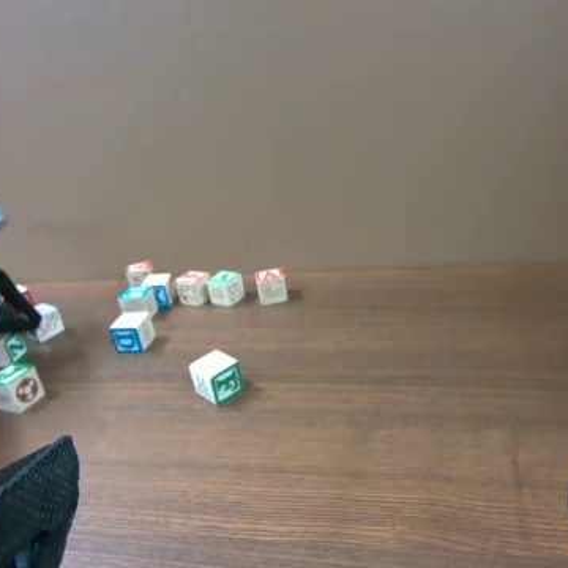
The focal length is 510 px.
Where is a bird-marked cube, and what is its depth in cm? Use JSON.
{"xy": [131, 330], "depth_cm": 50.2}
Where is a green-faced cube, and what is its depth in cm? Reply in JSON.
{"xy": [5, 347], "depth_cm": 50.1}
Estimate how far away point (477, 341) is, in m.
0.474
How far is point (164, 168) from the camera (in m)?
0.622
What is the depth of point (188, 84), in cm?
57.6
